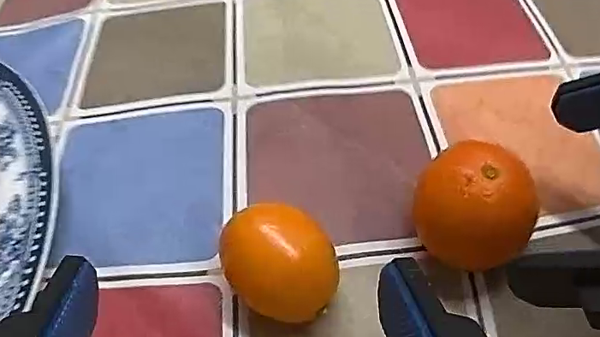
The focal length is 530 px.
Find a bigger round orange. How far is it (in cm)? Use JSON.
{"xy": [476, 205], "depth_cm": 13.4}
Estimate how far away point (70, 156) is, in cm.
20.5
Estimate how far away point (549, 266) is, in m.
0.104
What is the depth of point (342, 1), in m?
0.249
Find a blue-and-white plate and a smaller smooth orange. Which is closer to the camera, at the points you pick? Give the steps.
Blue-and-white plate: at (26, 235), depth ≈ 16.7 cm
Smaller smooth orange: at (281, 263), depth ≈ 13.6 cm
Comparison: 13.6 < 16.7
Closer to the camera: smaller smooth orange
